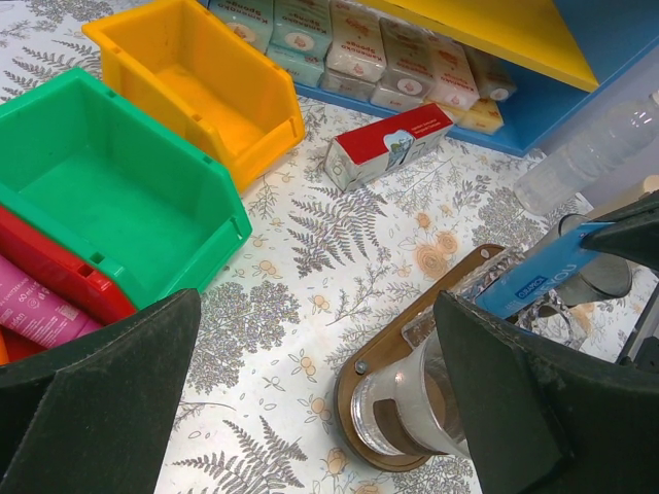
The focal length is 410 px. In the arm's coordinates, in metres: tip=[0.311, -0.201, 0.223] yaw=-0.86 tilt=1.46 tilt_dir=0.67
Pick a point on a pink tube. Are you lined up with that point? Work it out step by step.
Pink tube: at (33, 311)
Where the gripper would land if lowered straight down: (220, 406)
Gap right in the picture ~ -0.129 m
Gap up in the picture ~ 0.036 m
Picture right, in the arm's axes = (cos(yaw), sin(yaw)) = (cos(-0.86), sin(-0.86)) = (0.652, -0.758)
Picture up, in the arm's axes = (-sin(yaw), cos(yaw)) = (0.758, 0.652)
Move = gap right * picture right + gap up * picture up = -0.129 * (0.652, -0.758) + 0.036 * (0.758, 0.652) = (-0.057, 0.121) m
Target = tip + move = (0.311, -0.201) + (-0.057, 0.121) = (0.254, -0.080) m
Length of the move = sqrt((-0.057)**2 + 0.121**2) = 0.134 m
Lined up (within 0.02 m)? 0.134 >= 0.02, so no
